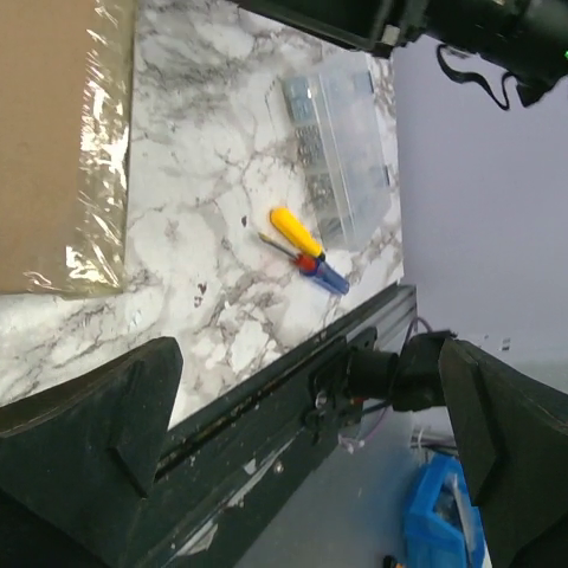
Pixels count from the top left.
Prompt: By how much should the gripper move forward to bring its tips level with the box at pixel x=40, y=68?
Options: 10.5 centimeters | 6.3 centimeters | 17.5 centimeters
Response: 10.5 centimeters

Prompt: Would you say the box at pixel x=40, y=68 is left or right of the gripper?
Options: right | left
Response: left

